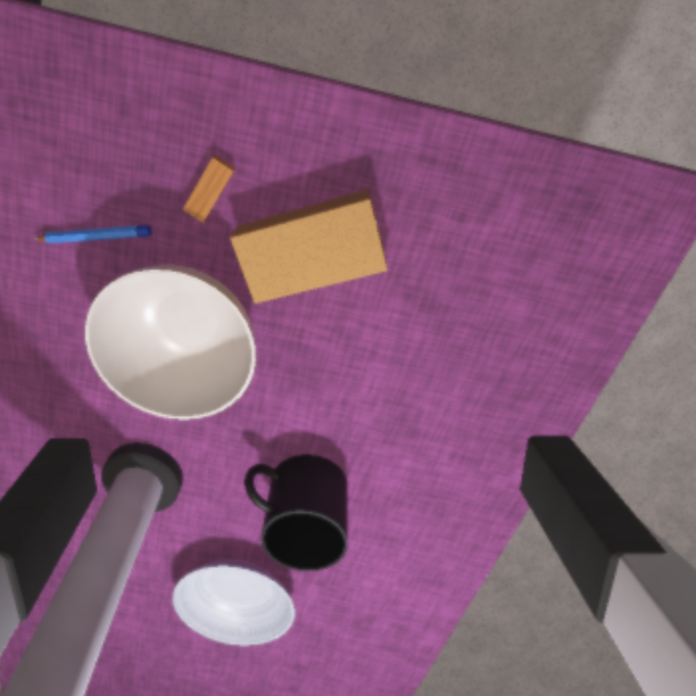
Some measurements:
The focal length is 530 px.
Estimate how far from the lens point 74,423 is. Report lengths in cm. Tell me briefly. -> 56.0 cm, roughly.
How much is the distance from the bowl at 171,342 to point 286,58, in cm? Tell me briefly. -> Close to 74.6 cm.
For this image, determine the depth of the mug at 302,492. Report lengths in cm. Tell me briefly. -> 53.2 cm, roughly.
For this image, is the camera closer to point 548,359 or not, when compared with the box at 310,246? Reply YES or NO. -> NO.
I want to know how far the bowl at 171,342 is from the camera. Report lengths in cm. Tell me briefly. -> Its depth is about 50.2 cm.
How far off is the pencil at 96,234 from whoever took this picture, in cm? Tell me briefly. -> Somewhere near 44.0 cm.
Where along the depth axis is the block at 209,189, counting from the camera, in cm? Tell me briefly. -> I'd say 42.0 cm.
